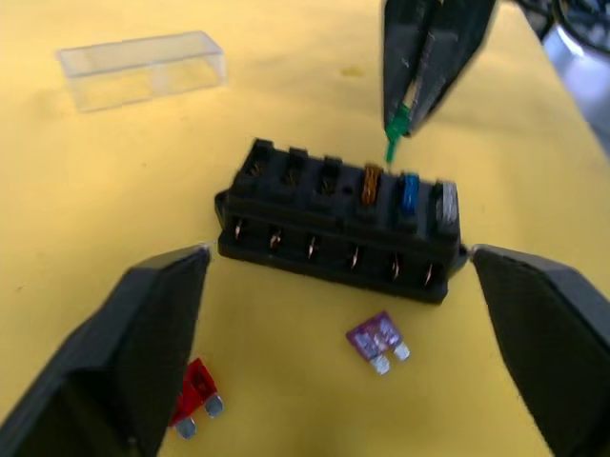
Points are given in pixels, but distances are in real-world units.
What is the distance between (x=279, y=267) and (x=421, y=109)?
7.8 centimetres

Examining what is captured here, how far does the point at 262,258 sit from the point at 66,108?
0.164m

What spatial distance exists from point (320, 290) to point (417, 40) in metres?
0.096

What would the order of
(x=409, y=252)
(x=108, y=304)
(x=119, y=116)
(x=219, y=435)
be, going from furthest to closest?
1. (x=119, y=116)
2. (x=409, y=252)
3. (x=219, y=435)
4. (x=108, y=304)

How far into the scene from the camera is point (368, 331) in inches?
5.35

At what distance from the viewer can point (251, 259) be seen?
0.153 metres

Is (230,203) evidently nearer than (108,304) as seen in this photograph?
No

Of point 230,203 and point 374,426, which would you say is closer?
point 374,426

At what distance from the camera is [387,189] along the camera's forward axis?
152 mm

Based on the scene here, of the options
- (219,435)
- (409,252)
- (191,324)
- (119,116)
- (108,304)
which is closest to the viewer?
(108,304)

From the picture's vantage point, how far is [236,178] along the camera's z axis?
143mm

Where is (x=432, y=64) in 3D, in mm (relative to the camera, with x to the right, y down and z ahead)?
(40, -51, 117)

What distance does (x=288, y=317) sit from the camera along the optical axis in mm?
143

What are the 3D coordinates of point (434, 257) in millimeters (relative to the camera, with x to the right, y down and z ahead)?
(47, 11, 138)

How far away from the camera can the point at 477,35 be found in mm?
117

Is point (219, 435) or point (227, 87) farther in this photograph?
point (227, 87)

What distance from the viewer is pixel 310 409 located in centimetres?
12.0

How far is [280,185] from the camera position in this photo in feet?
0.472

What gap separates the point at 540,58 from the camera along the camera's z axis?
317 millimetres

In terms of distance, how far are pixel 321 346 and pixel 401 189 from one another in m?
0.068

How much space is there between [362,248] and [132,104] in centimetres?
17.4

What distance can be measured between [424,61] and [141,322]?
109mm

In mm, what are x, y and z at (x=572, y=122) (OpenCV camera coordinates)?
(183, -72, 255)
